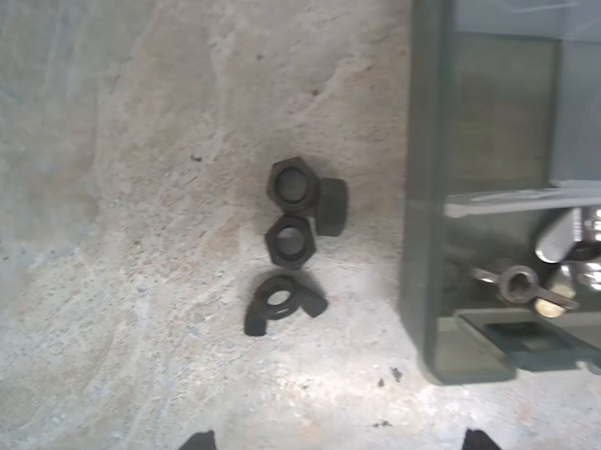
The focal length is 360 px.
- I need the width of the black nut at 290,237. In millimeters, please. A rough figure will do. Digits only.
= 20
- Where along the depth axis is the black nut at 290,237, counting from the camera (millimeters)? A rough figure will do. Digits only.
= 160
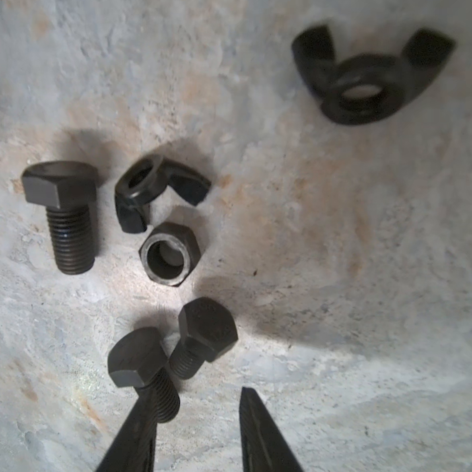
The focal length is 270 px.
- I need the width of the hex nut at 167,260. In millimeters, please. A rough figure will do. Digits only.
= 20
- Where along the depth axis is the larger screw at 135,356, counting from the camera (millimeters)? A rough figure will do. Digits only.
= 110
